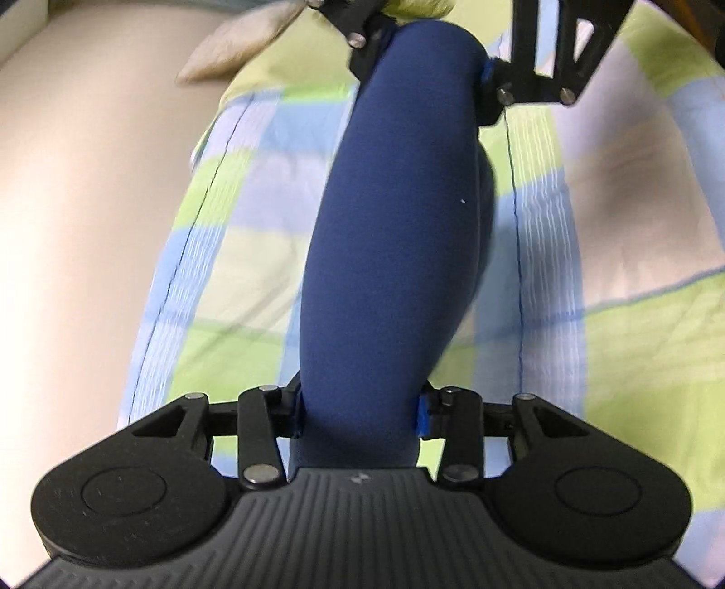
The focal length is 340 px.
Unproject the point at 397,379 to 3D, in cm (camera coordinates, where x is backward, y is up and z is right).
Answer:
(-11.2, -2.9, 1.2)

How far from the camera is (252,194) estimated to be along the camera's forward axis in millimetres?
570

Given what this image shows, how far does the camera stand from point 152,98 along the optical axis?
33.07 inches

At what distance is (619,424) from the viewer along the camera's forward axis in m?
0.170

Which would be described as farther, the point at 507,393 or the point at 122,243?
the point at 122,243

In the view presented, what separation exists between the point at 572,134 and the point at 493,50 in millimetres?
265

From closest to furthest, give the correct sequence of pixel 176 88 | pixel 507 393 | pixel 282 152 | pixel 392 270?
pixel 392 270 < pixel 507 393 < pixel 282 152 < pixel 176 88

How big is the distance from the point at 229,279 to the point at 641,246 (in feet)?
1.758

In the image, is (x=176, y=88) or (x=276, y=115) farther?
(x=176, y=88)

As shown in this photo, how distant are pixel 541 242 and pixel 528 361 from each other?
4.20 inches

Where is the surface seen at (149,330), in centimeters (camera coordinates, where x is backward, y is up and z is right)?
(-46.9, -5.9, -34.5)

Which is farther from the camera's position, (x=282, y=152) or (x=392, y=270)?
(x=282, y=152)

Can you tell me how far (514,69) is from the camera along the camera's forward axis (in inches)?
3.67

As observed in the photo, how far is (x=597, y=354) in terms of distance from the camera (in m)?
0.205

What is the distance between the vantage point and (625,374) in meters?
0.180

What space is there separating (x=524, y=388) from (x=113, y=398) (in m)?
0.713

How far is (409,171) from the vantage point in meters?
0.106

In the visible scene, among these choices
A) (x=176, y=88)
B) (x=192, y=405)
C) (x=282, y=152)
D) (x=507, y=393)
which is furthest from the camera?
(x=176, y=88)

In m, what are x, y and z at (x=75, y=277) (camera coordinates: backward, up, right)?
(-0.595, 0.039, -0.692)

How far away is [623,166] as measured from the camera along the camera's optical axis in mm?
204

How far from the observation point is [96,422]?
490 millimetres

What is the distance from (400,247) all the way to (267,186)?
21.08 inches

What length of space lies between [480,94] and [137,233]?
0.862 metres
